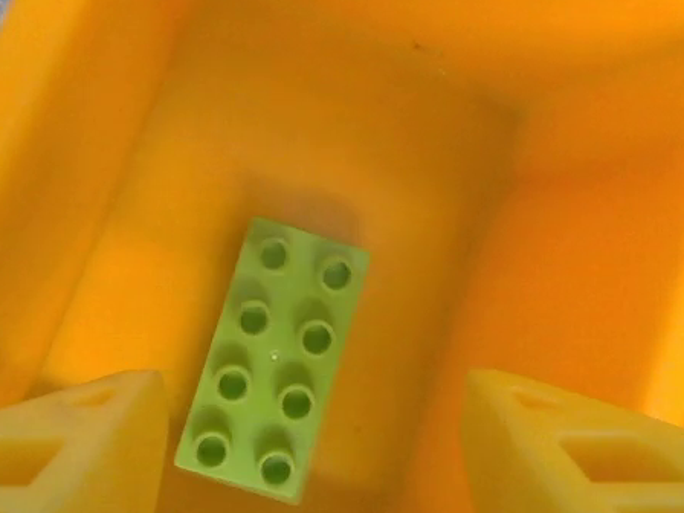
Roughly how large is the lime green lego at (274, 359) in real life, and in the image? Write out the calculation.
True span ~ 6.3 cm
Edge pixels: (235, 486), (314, 235)
Span in pixels = sqrt((314 - 235)**2 + (486 - 235)**2) = 263 px
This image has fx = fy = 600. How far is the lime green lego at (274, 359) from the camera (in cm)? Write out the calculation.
Distance = focal length * true span / span in pixels = 600 * 6.3 / 263 = 14.4 cm
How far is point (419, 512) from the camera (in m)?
0.152
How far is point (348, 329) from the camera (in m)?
0.160
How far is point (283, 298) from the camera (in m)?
0.149
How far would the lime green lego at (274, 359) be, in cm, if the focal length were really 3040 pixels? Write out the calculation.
Distance = focal length * true span / span in pixels = 3040 * 6.3 / 263 = 72.8 cm
